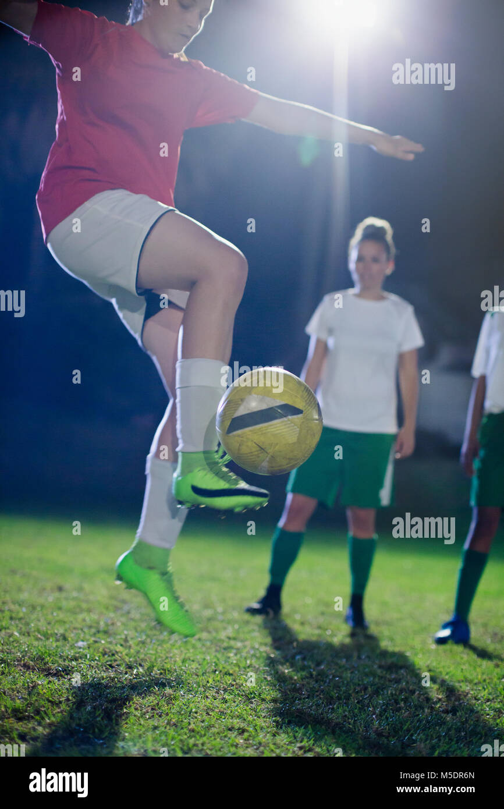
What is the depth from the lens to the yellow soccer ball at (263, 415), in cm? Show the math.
Opposite edges: (269, 367), (269, 476)
Physical size across the view ~ 30.2 cm
Apparent size = 476 - 367 = 109 px
Focal length ~ 560 px
Depth = focal length * physical size / apparent size = 560 * 30.2 / 109 = 155.2 cm
